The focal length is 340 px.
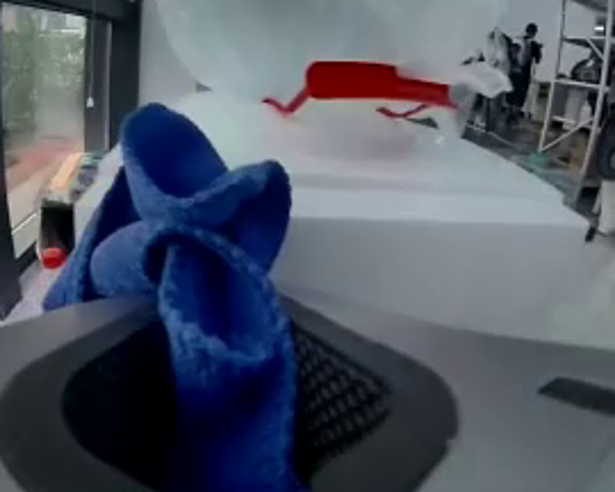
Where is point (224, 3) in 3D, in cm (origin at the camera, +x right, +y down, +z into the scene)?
(-3.8, -12.2, 14.1)

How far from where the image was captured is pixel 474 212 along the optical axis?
0.170m

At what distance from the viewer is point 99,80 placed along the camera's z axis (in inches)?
42.33

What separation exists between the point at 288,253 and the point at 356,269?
32 millimetres

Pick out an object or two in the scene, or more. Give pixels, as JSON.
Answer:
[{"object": "blue cloth", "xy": [203, 313]}]

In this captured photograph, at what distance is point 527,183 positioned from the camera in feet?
0.717

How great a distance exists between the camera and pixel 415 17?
0.120 meters

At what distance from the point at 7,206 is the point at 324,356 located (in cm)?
67.6

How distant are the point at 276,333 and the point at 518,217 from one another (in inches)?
5.73

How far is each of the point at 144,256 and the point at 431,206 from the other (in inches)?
5.23

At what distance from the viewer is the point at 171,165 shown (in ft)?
0.349

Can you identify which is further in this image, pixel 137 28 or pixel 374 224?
pixel 137 28

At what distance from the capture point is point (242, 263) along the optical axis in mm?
93

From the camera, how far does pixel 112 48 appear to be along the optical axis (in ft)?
3.361

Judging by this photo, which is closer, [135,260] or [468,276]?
[135,260]

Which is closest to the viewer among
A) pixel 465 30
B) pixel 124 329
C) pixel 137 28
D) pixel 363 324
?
pixel 124 329

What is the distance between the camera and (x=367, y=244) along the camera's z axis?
155mm

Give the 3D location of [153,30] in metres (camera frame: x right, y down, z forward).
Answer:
(-0.590, -0.824, 1.064)
